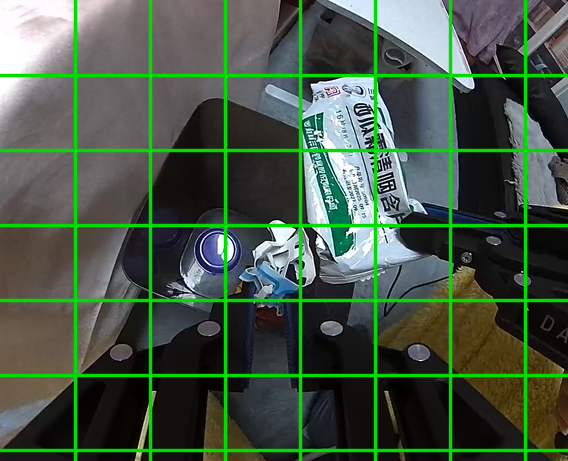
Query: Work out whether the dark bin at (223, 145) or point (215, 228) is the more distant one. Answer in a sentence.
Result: Measured from the camera, the farther of the dark bin at (223, 145) and point (215, 228) is point (215, 228).
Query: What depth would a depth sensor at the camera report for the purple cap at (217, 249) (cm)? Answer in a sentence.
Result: The distance from the camera to the purple cap at (217, 249) comes out to 43.3 centimetres.
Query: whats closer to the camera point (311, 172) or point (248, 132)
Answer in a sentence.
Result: For point (311, 172) versus point (248, 132), closer to the camera is point (311, 172).
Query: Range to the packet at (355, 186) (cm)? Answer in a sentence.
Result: The distance from the camera to the packet at (355, 186) comes out to 13.9 centimetres.
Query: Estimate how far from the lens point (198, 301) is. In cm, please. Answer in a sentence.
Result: From the viewpoint of this photo, point (198, 301) is 40.0 centimetres away.
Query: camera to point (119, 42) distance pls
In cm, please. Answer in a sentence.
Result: Looking through the camera, point (119, 42) is about 9.4 centimetres away.
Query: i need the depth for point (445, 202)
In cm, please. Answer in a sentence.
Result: The photo places point (445, 202) at a depth of 62.7 centimetres.
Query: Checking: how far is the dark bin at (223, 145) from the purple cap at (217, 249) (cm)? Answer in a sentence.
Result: Between the dark bin at (223, 145) and the purple cap at (217, 249), the distance is 18.3 centimetres.
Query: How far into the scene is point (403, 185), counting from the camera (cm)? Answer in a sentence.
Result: Measured from the camera, point (403, 185) is 13.4 centimetres away.
